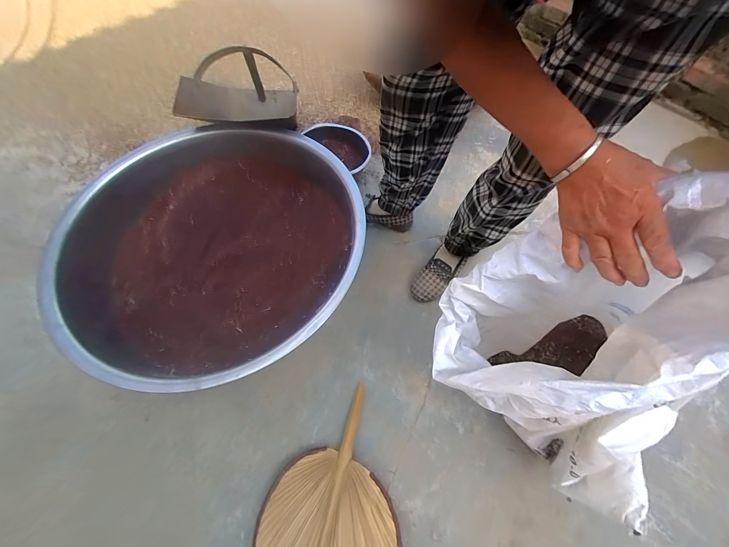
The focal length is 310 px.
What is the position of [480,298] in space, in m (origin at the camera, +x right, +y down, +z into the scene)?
(0.187, 0.040, 0.500)

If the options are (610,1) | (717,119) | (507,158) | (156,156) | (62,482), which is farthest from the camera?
(717,119)

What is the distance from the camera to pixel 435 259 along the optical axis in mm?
835

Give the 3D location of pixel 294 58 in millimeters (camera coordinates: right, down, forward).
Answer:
(-302, -932, 1343)

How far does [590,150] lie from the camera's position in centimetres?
31.1

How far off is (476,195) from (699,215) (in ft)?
1.209

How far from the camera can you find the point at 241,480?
653 mm

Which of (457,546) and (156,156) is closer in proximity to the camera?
(457,546)

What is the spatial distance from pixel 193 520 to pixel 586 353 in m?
0.899

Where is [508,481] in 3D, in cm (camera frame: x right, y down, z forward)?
(31.6, 45.5, 67.7)

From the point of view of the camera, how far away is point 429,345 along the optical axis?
2.599ft

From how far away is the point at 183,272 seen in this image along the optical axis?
0.782m

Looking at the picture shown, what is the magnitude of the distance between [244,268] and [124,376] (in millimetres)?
309

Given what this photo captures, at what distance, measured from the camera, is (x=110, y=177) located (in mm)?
783

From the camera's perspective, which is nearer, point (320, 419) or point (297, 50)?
point (320, 419)

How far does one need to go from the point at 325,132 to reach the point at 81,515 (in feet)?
3.679

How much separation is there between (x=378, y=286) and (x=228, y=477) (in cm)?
55.3

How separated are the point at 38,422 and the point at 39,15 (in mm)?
2355

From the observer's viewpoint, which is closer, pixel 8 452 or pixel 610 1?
pixel 610 1

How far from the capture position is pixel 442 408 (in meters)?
0.732

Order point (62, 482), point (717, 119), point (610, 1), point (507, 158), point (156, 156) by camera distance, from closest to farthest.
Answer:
point (610, 1)
point (507, 158)
point (62, 482)
point (156, 156)
point (717, 119)

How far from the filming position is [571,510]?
0.649m

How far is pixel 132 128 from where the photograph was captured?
1.156 m
